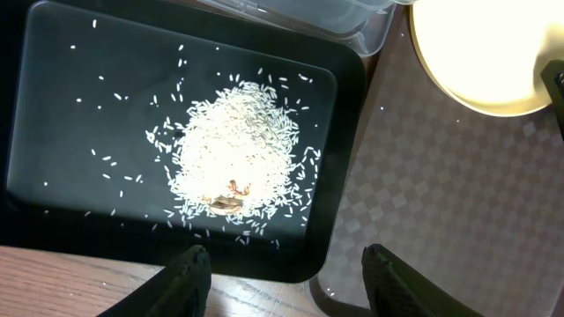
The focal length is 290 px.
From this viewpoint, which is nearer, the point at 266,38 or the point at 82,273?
the point at 266,38

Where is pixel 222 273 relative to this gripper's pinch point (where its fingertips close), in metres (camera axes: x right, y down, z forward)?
(-0.047, 0.055, 0.126)

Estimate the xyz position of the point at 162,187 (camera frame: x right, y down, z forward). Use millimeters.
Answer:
(-102, 23, 239)

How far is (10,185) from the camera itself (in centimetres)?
22.4

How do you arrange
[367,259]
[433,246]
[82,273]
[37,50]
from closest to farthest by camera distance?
[367,259] < [37,50] < [82,273] < [433,246]

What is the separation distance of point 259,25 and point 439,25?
0.529 feet

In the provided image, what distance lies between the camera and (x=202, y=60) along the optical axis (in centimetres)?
23.1

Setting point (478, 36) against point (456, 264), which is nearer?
point (478, 36)

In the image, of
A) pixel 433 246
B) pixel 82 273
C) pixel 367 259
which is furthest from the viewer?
pixel 433 246

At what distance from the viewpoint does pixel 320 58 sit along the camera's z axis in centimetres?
23.4

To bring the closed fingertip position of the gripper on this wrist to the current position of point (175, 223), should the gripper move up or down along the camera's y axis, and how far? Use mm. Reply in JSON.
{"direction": "down", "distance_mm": 21}

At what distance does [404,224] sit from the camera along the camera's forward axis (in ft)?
0.886

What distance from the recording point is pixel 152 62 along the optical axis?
226 mm

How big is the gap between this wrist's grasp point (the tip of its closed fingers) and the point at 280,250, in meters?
0.171

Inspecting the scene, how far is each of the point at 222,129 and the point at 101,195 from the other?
114mm

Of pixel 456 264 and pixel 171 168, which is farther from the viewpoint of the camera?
pixel 456 264

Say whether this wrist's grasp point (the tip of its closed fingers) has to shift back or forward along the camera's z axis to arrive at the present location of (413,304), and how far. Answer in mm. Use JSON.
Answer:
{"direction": "back", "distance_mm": 34}

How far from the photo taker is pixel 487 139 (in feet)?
0.890

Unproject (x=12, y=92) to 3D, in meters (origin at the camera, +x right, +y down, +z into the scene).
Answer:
(-0.206, -0.051, 0.215)

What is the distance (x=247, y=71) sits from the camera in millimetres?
237

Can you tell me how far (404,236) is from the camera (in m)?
0.272

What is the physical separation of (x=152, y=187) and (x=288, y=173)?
0.115 metres

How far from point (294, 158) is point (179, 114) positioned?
0.337ft

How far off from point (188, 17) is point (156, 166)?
11.9 cm

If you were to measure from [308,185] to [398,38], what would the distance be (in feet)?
0.496

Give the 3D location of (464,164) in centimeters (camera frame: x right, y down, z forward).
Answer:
(17.2, 0.5, 27.1)

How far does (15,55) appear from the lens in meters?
0.211
